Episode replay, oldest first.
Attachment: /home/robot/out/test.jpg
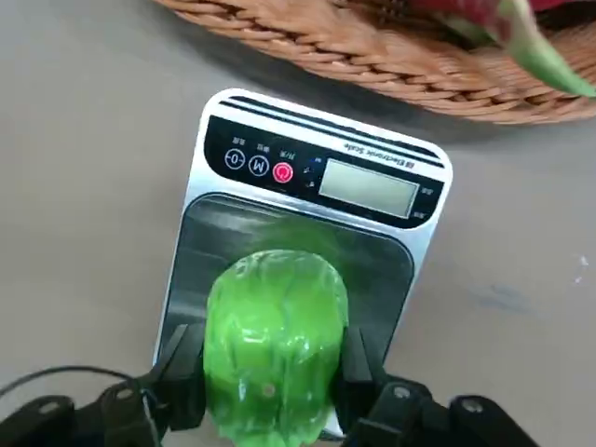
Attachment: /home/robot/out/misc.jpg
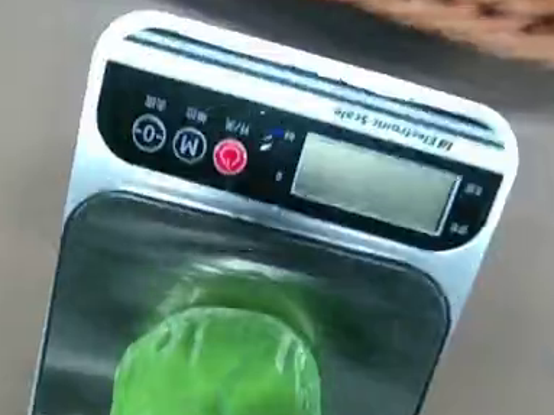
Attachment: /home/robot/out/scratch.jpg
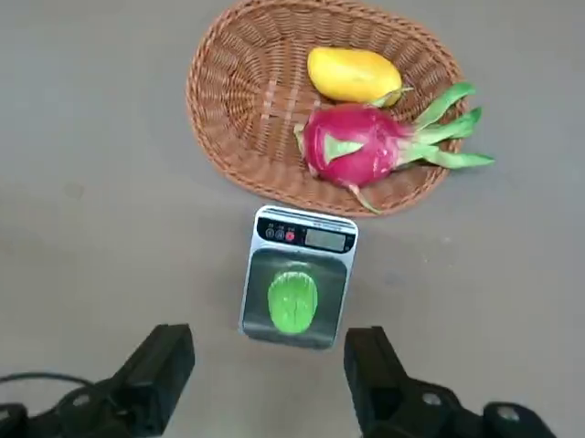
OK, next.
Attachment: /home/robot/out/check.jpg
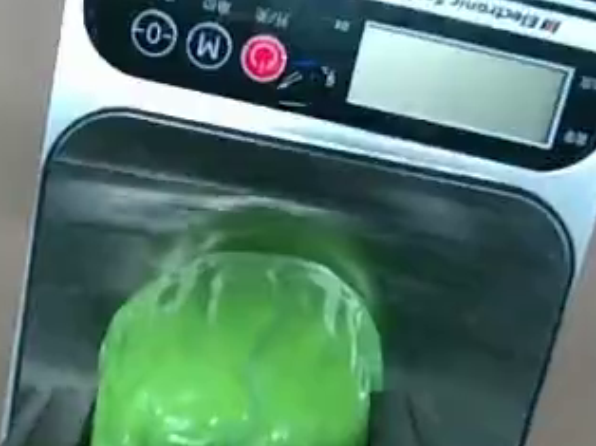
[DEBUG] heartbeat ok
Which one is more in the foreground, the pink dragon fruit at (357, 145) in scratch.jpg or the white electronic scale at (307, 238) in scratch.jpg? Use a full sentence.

Between the white electronic scale at (307, 238) in scratch.jpg and the pink dragon fruit at (357, 145) in scratch.jpg, the nearer to the camera turns out to be the pink dragon fruit.

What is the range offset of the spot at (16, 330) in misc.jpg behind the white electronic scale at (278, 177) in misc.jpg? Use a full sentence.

Relative to the camera, the spot at (16, 330) in misc.jpg is deeper than the white electronic scale at (278, 177) in misc.jpg by 3.3cm.

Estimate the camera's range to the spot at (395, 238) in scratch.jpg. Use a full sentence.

As far as I can tell, the spot at (395, 238) in scratch.jpg is 52.1cm from the camera.

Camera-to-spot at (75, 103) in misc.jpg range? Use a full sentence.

The depth of the spot at (75, 103) in misc.jpg is 21.2cm.

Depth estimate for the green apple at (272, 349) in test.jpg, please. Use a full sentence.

The distance from the camera to the green apple at (272, 349) in test.jpg is 10.7cm.

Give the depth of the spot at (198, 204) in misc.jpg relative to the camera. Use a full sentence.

The spot at (198, 204) in misc.jpg is at a depth of 19.6cm.

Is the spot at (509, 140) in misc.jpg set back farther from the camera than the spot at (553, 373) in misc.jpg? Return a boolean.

False

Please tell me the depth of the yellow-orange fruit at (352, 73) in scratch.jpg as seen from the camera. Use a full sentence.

Measured from the camera, the yellow-orange fruit at (352, 73) in scratch.jpg is 41.8cm away.

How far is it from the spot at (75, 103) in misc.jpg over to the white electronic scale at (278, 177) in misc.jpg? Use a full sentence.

The white electronic scale at (278, 177) in misc.jpg lies at a distance from the spot at (75, 103) in misc.jpg of about 8.3cm.

